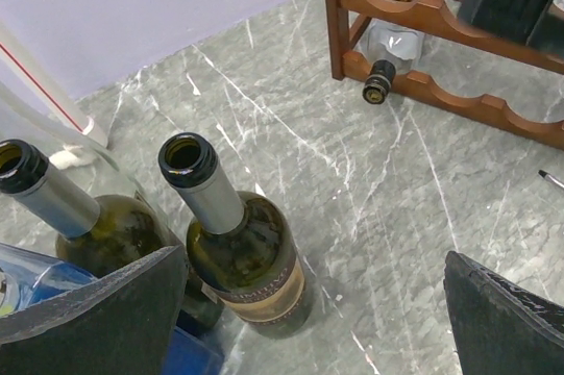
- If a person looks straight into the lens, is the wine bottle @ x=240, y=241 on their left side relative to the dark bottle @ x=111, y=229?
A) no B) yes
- B
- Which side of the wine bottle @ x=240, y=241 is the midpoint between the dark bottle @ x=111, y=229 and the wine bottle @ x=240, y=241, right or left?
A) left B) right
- A
